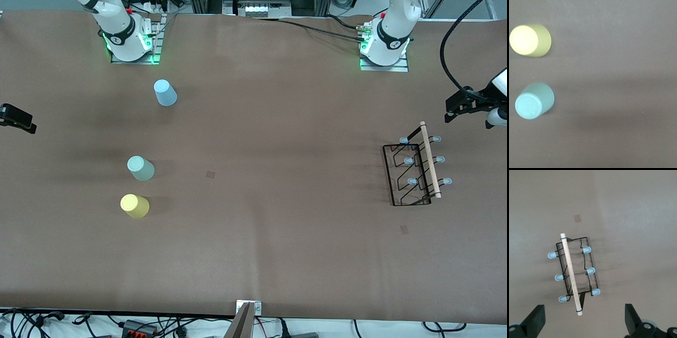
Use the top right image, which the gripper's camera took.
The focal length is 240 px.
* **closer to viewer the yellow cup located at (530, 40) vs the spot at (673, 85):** The yellow cup located at (530, 40)
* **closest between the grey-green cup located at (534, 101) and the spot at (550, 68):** The grey-green cup located at (534, 101)
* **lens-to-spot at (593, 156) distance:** 59 centimeters
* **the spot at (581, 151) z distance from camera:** 59 centimeters
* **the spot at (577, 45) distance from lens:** 54 centimeters
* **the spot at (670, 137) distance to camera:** 57 centimeters
